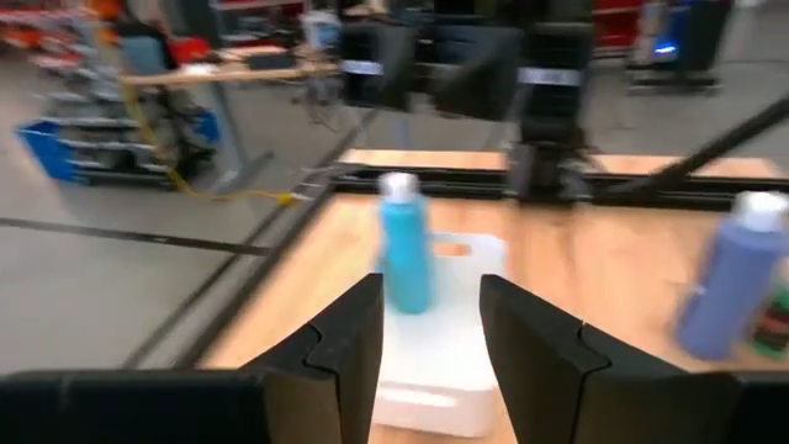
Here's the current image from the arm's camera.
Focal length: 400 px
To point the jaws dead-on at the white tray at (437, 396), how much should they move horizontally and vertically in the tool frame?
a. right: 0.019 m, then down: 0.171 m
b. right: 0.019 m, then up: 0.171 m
a
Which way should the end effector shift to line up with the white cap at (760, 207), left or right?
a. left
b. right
b
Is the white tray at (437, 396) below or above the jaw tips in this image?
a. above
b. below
b
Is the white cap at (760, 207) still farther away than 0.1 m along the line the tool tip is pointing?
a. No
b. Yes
b
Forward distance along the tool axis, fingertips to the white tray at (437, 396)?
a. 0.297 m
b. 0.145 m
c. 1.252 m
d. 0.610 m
b
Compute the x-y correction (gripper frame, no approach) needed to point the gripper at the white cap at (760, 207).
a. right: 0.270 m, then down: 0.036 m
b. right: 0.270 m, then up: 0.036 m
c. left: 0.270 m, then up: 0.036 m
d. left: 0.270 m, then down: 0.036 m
a
